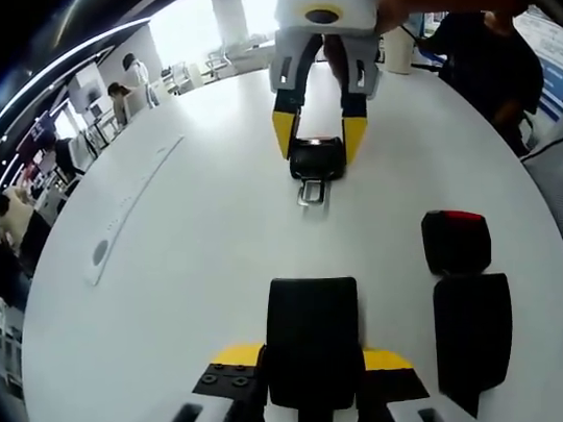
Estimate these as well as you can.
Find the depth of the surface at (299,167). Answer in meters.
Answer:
0.20 meters or so.
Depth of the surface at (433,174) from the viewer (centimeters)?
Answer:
18 centimeters, roughly.
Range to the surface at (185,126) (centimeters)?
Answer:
Around 42 centimeters.
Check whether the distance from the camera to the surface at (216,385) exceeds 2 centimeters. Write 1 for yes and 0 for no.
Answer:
1
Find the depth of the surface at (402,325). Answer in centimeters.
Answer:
Close to 11 centimeters.
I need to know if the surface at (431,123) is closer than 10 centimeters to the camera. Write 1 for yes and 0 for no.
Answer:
0
